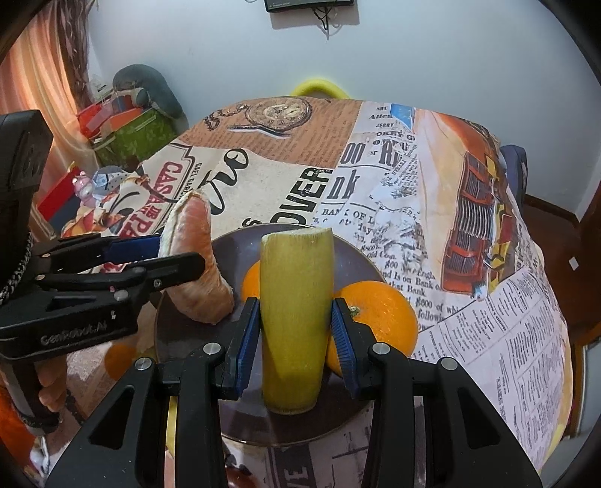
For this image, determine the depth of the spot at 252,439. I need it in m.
About 0.109 m from the camera.
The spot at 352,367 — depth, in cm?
Somewhere near 7.1 cm.
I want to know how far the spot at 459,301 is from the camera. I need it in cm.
Roughly 16.3 cm.
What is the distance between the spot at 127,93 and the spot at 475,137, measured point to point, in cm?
Roughly 168.1 cm in a straight line.
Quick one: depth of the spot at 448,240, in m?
0.202 m from the camera.
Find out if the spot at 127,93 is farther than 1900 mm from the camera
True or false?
false
